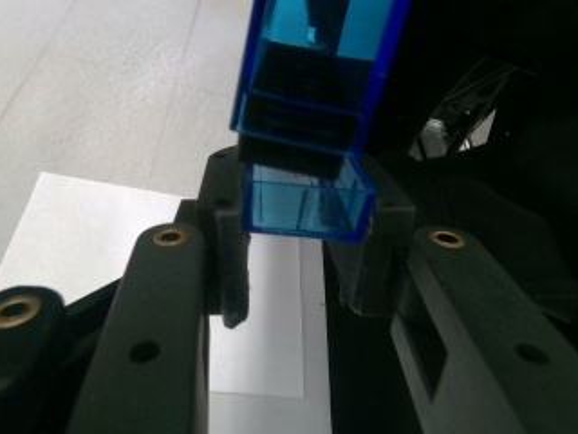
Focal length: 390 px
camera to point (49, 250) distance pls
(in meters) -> Roughly 0.185 meters.
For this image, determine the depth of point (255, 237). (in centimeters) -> Close to 22.9 centimeters.
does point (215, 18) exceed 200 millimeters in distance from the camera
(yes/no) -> yes
